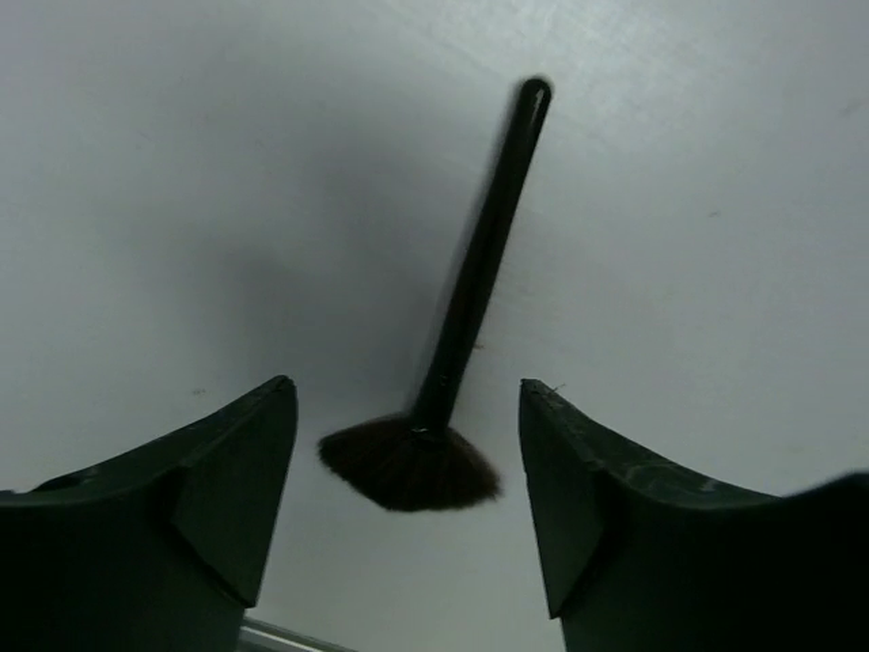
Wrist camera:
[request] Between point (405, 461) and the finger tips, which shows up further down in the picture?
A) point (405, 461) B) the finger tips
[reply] A
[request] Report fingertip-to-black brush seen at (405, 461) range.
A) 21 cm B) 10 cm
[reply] B
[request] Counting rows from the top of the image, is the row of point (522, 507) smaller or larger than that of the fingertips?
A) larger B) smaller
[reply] A
